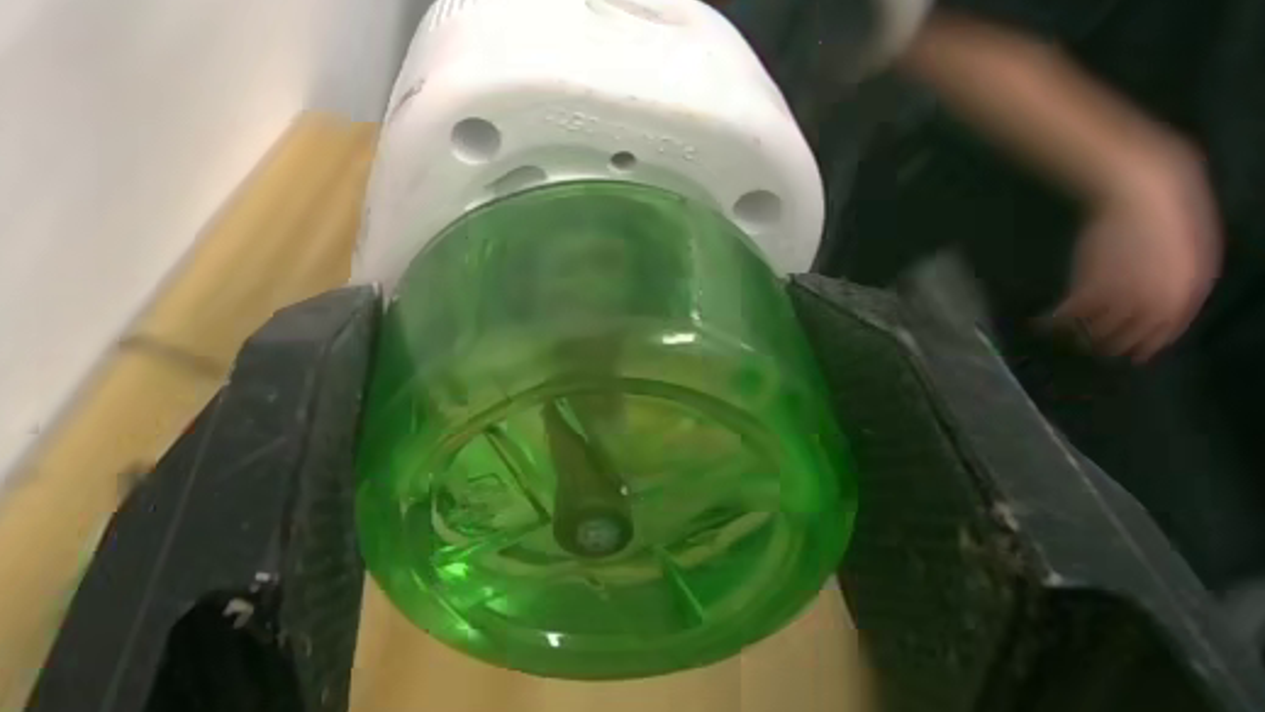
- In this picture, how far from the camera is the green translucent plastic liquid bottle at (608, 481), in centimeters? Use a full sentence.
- The depth of the green translucent plastic liquid bottle at (608, 481) is 8 cm.
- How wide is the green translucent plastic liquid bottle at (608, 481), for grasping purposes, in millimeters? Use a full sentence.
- The span of the green translucent plastic liquid bottle at (608, 481) from edge to edge is 39 mm.
